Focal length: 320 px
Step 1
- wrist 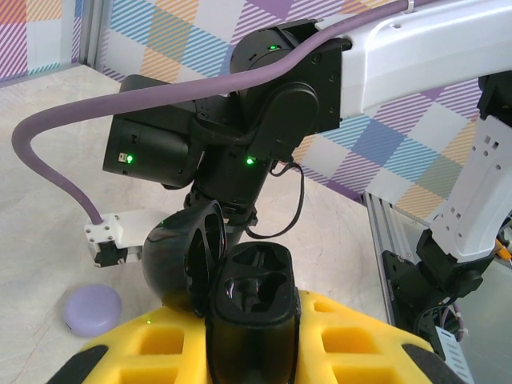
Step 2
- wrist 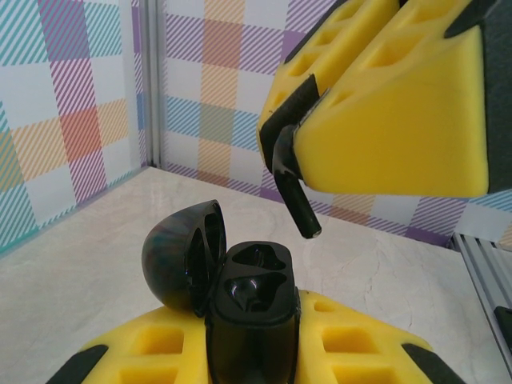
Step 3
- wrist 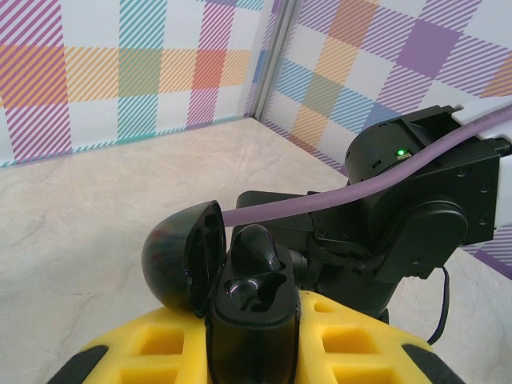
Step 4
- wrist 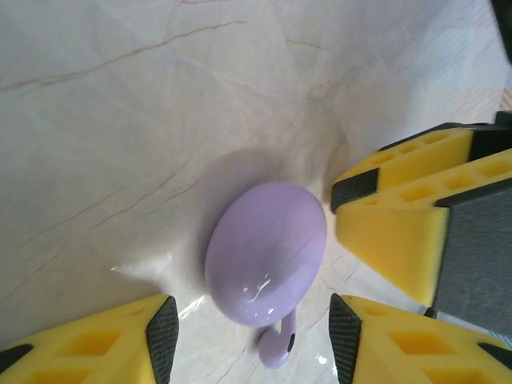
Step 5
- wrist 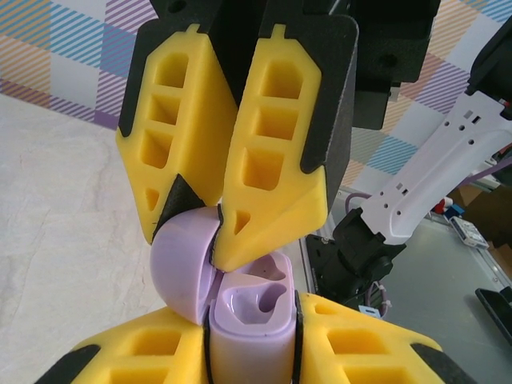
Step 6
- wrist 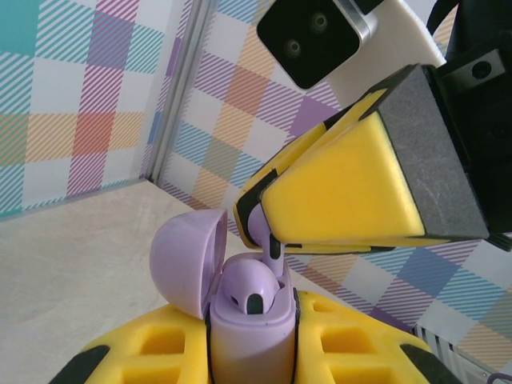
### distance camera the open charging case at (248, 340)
2.5 inches.

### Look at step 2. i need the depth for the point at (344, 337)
2.6 inches.

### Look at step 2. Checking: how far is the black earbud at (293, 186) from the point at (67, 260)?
19.5 inches.

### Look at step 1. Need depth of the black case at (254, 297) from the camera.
3.2 inches.

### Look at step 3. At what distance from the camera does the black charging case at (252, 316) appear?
2.6 inches.

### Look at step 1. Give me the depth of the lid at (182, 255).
2.9 inches.

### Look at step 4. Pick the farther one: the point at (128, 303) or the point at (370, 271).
The point at (370, 271).

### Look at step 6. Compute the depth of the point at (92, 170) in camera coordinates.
26.3 inches.

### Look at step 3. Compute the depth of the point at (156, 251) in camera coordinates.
2.9 inches.

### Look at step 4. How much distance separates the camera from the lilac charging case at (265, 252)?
3.7 inches.

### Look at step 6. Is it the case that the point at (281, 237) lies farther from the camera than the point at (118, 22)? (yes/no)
No.

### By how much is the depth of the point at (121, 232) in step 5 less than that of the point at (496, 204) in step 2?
7.4 inches.

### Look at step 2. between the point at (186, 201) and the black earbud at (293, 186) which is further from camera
The point at (186, 201).

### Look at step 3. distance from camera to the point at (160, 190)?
20.4 inches.

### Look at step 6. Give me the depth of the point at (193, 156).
32.2 inches.

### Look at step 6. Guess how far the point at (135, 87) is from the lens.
26.2 inches.

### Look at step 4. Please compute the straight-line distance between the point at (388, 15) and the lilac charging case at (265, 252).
5.0 inches.

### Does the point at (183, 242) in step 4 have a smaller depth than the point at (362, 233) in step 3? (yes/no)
Yes.

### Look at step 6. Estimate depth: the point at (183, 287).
2.6 inches.

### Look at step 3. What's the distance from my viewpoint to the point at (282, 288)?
2.9 inches.

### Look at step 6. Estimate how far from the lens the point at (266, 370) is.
2.6 inches.

